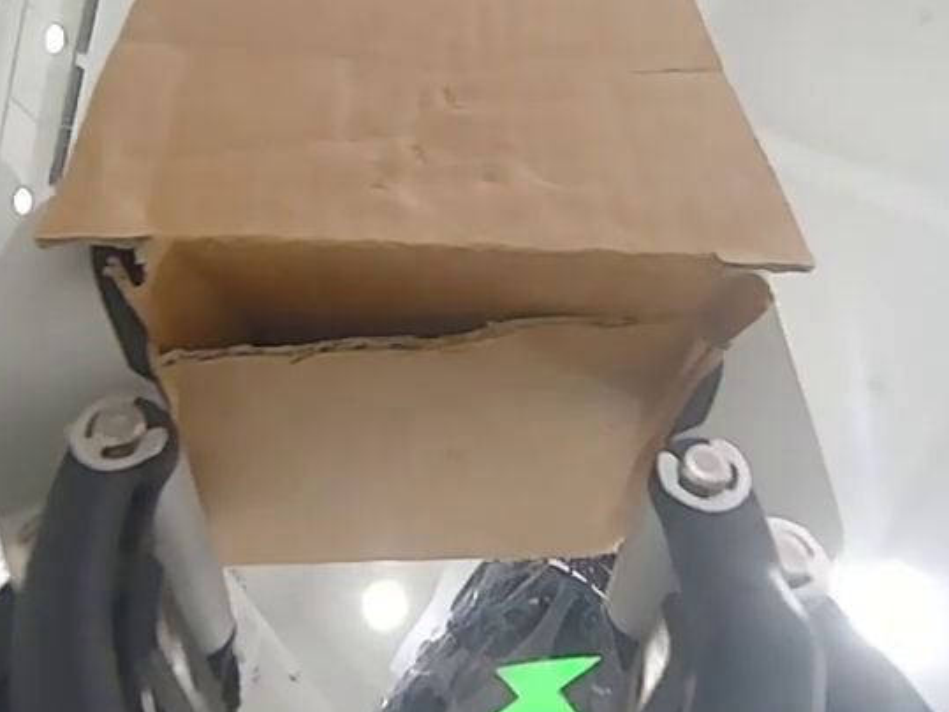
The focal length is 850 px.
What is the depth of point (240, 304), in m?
0.104
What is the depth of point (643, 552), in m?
0.090
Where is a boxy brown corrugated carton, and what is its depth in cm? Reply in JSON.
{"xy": [448, 196], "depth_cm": 9.6}
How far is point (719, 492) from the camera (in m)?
0.086
